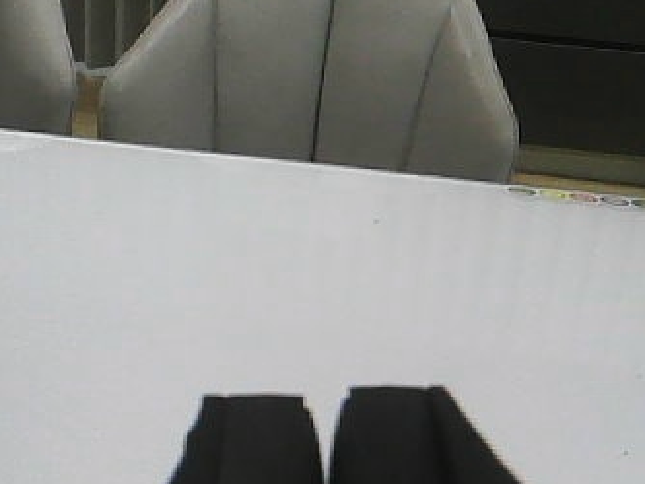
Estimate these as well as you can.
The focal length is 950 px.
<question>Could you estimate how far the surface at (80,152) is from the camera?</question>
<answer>85.2 cm</answer>
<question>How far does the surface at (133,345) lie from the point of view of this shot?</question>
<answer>54.9 cm</answer>
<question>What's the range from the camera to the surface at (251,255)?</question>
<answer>68.2 cm</answer>
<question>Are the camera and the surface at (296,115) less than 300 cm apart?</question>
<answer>Yes</answer>
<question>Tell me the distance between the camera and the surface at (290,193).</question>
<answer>81.0 cm</answer>
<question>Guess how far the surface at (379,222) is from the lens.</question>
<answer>76.8 cm</answer>
